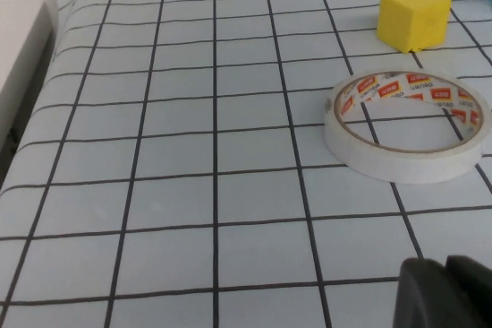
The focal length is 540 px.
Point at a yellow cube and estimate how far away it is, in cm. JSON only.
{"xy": [413, 17], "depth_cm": 38.8}
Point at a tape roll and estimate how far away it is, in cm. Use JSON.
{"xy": [405, 125], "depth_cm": 34.2}
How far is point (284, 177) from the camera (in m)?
0.312
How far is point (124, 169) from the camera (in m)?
0.326
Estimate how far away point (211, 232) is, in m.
0.282
